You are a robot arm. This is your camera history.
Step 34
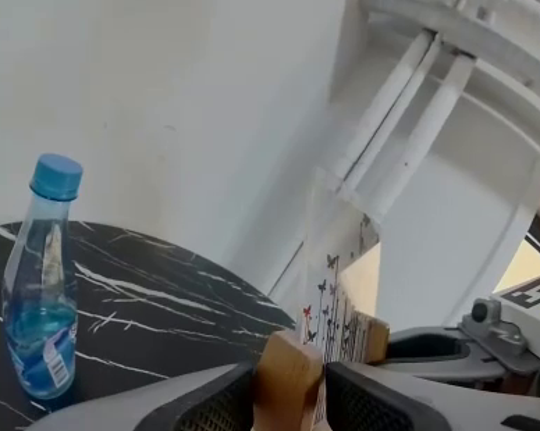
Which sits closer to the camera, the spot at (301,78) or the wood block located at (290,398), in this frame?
Closer: the wood block located at (290,398)
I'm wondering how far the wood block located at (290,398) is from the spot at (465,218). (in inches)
approx 40.6 inches
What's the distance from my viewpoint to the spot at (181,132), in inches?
That's 21.6 inches.
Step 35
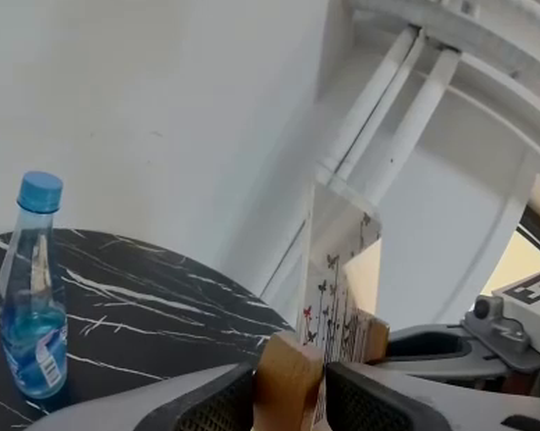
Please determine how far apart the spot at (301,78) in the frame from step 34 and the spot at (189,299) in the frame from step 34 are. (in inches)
The distance is about 33.8 inches.
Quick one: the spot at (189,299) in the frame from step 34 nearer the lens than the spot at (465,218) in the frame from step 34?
yes
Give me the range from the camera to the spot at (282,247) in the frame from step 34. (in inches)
Somewhere near 31.0 inches.
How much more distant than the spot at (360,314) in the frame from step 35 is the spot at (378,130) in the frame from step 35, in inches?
The spot at (378,130) in the frame from step 35 is 24.7 inches farther back.
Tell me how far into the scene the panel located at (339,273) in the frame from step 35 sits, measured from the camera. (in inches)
4.2 inches, roughly.
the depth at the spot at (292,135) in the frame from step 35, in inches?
It's 40.1 inches away.
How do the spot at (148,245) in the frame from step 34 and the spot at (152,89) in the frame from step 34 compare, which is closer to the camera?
The spot at (152,89) in the frame from step 34 is closer.
